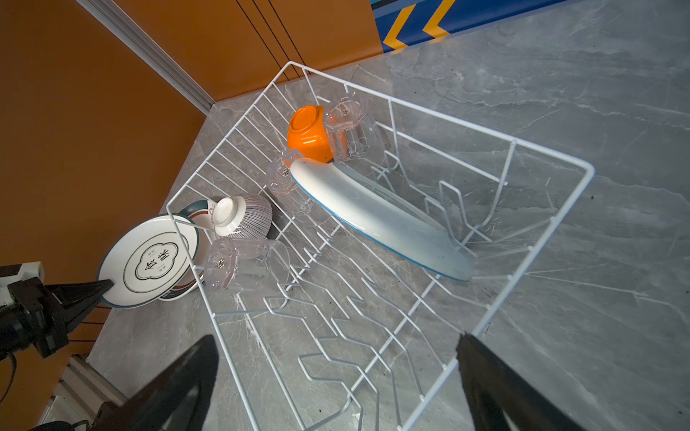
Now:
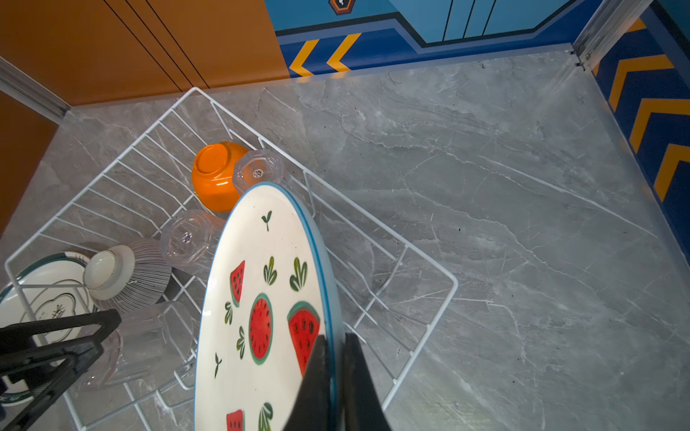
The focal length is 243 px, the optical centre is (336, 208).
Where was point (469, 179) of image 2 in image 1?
[613, 134]
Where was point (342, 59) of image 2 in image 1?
[440, 23]
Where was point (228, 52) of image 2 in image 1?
[328, 35]
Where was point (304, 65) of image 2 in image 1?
[398, 36]
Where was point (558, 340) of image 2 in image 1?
out of view
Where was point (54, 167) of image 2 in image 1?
[201, 144]
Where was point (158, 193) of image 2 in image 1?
[264, 160]
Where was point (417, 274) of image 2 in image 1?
[522, 249]
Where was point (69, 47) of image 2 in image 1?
[216, 51]
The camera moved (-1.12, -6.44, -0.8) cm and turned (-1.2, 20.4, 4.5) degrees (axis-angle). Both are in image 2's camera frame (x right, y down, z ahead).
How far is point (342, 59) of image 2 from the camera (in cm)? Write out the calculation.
Same point in image 1: (440, 23)
Lens distortion: small, but non-square pixels can throw off triangulation
Depth ≈ 51.3 cm
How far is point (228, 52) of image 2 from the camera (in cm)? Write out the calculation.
Same point in image 1: (328, 35)
Lens distortion: small, but non-square pixels can throw off triangulation
Depth ≈ 50.1 cm
